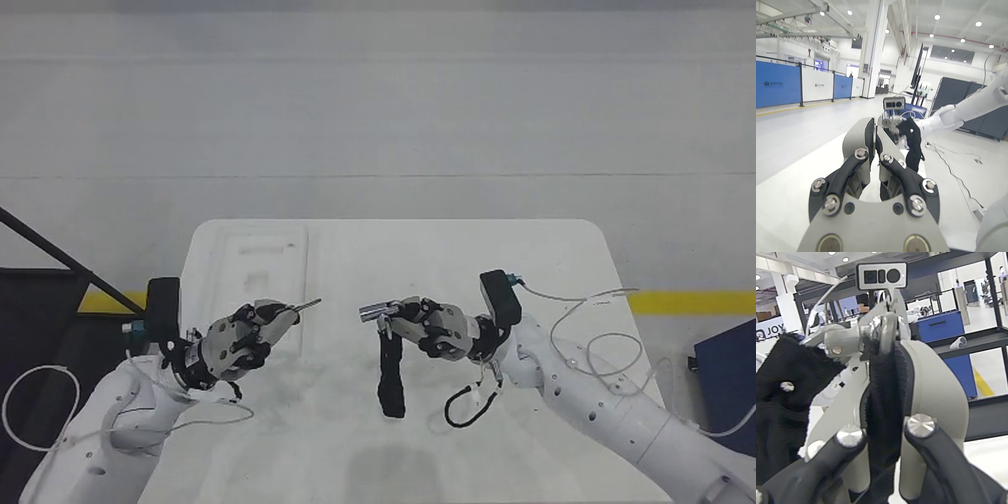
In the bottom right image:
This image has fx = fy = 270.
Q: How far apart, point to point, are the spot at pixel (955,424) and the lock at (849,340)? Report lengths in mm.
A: 62
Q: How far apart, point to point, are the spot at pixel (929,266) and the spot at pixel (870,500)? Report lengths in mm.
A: 936
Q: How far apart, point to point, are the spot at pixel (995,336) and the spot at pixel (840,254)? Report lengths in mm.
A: 6128
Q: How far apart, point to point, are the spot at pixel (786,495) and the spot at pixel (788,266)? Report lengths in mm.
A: 6762
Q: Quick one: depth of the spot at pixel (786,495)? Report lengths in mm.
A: 73
